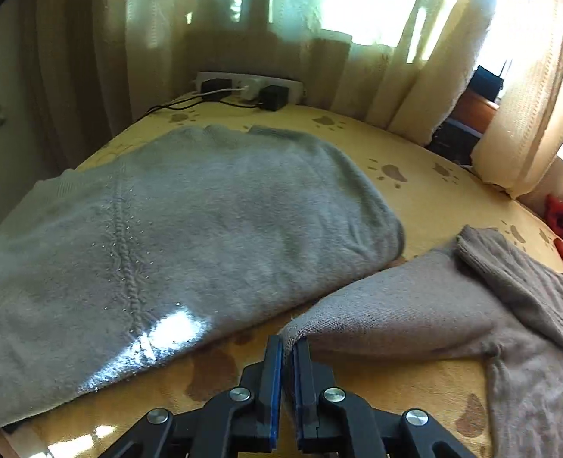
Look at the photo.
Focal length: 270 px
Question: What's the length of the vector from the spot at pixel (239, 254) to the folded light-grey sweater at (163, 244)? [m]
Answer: About 0.056 m apart.

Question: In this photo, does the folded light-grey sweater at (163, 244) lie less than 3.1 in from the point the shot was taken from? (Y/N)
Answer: N

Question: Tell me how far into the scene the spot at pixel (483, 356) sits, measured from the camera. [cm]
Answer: Roughly 17.3 cm.

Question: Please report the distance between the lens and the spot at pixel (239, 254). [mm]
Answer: Approximately 186 mm.

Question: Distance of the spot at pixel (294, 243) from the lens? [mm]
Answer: It's about 198 mm away.

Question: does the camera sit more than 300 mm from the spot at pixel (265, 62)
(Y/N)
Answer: Y

